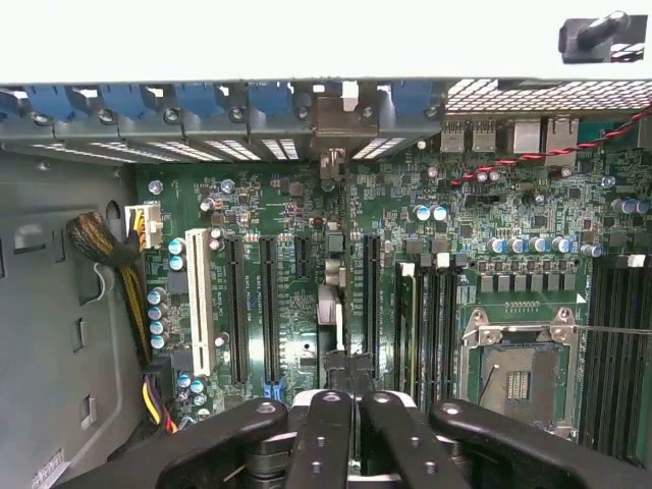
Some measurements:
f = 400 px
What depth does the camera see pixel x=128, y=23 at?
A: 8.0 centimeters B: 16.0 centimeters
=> A
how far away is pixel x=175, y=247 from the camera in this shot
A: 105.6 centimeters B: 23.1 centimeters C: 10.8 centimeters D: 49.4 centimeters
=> B
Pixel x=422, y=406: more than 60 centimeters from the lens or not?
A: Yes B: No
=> B
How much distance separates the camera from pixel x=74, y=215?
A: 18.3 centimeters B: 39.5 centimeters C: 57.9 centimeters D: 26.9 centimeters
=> A
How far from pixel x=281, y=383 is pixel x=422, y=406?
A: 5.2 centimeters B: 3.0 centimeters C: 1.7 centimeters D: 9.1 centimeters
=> D
